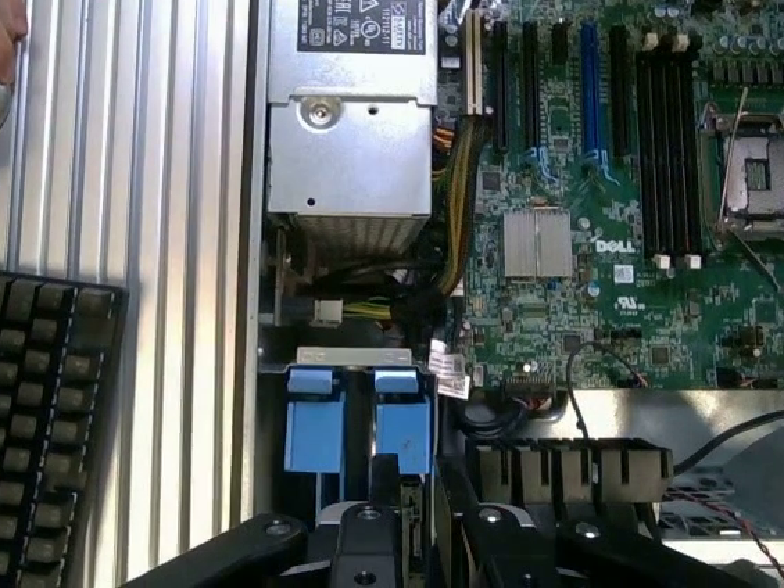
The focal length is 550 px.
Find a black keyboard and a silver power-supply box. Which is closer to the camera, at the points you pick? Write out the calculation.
Black keyboard: pixel (25, 346), depth: about 32.6 cm
Silver power-supply box: pixel (353, 68), depth: about 21.0 cm
Depths: 21.0 < 32.6
Answer: silver power-supply box
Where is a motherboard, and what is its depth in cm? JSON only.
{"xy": [645, 210], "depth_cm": 35.4}
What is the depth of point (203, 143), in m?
0.378
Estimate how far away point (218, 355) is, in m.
0.363
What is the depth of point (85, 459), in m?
0.330
